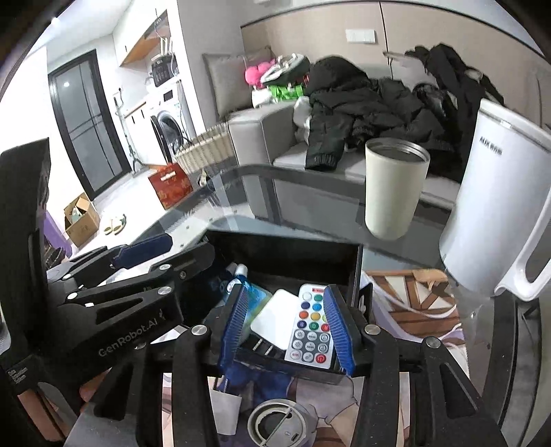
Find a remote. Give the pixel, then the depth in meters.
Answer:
(311,330), 0.176 meters

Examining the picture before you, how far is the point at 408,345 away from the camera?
0.216 feet

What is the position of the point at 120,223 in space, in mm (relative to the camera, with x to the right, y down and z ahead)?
(-1296, -118, 1288)

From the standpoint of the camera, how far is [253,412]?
5.33 inches

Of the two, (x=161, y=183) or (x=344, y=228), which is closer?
(x=344, y=228)

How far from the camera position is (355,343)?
2.69 inches

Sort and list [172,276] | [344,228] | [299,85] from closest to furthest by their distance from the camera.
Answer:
[172,276] → [344,228] → [299,85]

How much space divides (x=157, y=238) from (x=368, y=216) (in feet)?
0.869

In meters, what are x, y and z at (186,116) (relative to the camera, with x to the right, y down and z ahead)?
(-0.677, -0.835, 1.149)

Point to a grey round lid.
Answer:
[275, 426]

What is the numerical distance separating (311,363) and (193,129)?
5.031 ft

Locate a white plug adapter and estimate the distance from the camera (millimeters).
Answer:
(275, 316), 196 millimeters

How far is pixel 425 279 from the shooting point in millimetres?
222

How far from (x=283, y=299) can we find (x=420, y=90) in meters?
0.802

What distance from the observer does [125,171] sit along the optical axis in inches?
87.16

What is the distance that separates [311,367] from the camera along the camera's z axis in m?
0.118

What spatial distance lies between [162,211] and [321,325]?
1544 millimetres

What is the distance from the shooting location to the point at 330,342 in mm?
164

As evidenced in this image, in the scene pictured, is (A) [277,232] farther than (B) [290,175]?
No

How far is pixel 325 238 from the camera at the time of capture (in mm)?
314
